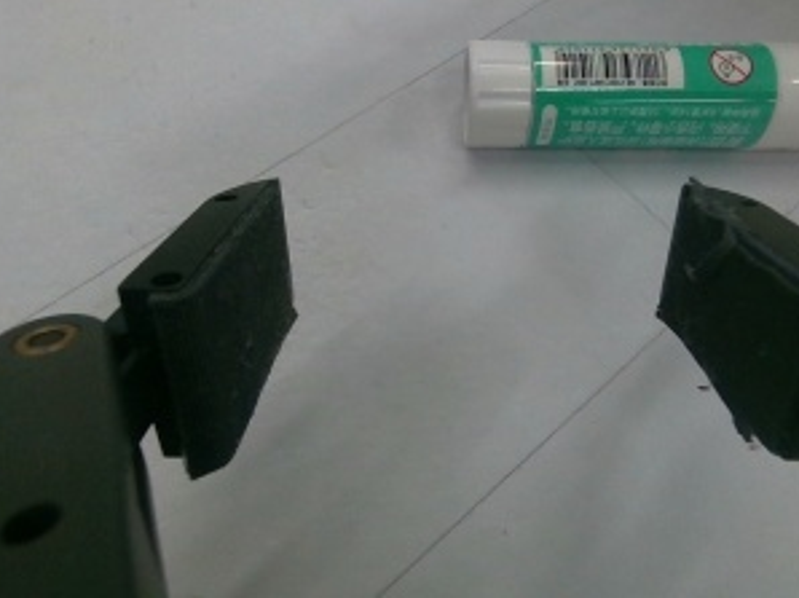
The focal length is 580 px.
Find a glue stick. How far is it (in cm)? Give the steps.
Location: (559, 95)
Opposite edges: (673, 145), (674, 43)
Size in the image = √((674 - 673)² + (145 - 43)²) = 102 px
Real size ≈ 2.3 cm
Depth = focal length · real size / size in the image = 580 · 2.3 / 102 = 13.1 cm
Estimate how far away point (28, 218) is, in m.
0.140
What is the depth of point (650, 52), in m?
0.133
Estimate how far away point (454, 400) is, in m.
0.125
